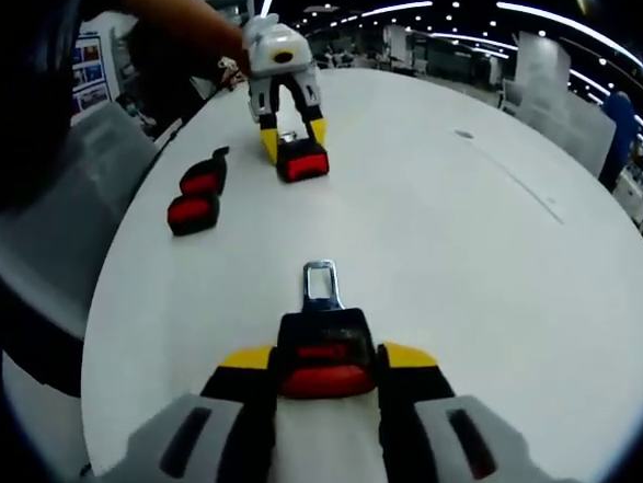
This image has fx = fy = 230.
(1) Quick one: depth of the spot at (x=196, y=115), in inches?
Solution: 25.8 in
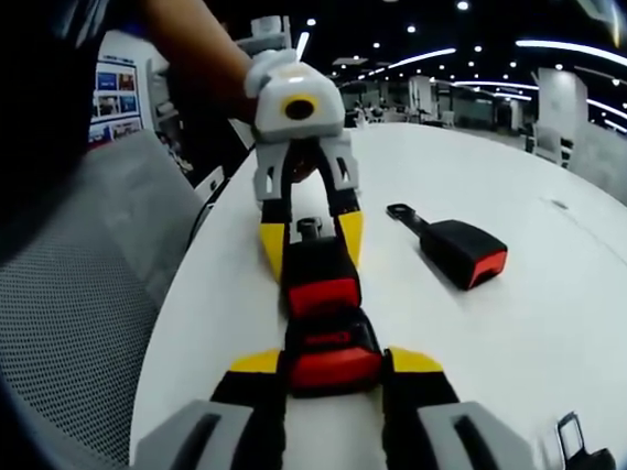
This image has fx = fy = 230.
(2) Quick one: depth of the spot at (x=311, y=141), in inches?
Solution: 8.3 in
